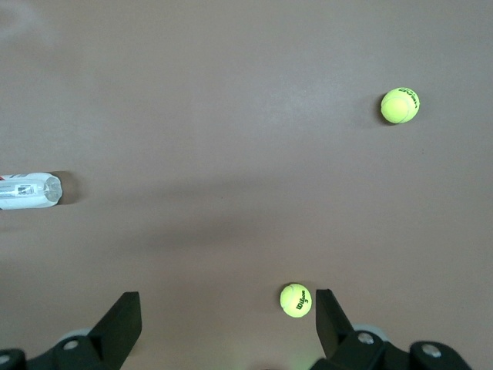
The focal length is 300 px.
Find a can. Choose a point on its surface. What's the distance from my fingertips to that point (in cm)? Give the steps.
Where the fingertips would meet: at (228, 294), depth: about 16.4 cm
Can: at (31, 192), depth: about 61.3 cm
Forward = object depth - fingertip depth = 61.3 - 16.4 = 44.9 cm
Right of the fingertips: about -44.0 cm
Down from the fingertips: about -4.7 cm
Total distance = sqrt(forward^2 + right^2 + down^2) = sqrt(44.9^2 + (-44.0)^2 + (-4.7)^2) = 63.0 cm
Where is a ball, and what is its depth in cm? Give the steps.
Location: (296, 301)
Edges: (296, 283), (296, 317)
Span in pixels = 317 - 283 = 34 px
Physical span: about 7.0 cm
Depth = focal length * physical span / span in pixels = 300 * 7.0 / 34 = 61.8 cm
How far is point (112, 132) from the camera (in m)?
0.64
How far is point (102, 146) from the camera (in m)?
0.64
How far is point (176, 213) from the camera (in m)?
0.66
